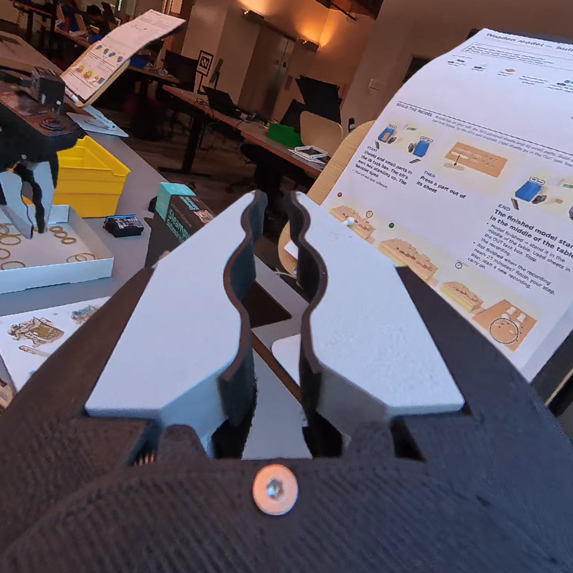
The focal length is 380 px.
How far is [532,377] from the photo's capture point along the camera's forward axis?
0.339 metres

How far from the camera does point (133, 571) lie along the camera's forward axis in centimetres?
4.9

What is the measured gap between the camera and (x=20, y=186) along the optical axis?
0.453 metres

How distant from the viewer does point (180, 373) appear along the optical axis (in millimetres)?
73

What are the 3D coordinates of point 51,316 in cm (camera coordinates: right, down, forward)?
(-28.6, 3.1, 46.6)

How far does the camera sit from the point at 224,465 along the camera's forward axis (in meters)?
0.057

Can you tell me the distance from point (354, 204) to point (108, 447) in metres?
0.438

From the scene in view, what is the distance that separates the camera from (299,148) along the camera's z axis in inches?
92.28

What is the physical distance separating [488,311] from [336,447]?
8.35 inches

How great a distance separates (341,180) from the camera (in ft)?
1.583

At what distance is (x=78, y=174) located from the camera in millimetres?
621

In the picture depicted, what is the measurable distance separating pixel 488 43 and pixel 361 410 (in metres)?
0.582

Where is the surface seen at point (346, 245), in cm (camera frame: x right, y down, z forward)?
(1.6, -1.2, 10.3)

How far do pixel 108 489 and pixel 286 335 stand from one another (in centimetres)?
54.8

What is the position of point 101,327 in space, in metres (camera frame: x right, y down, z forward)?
(-0.039, 0.008, 0.081)

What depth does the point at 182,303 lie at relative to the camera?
0.086 metres
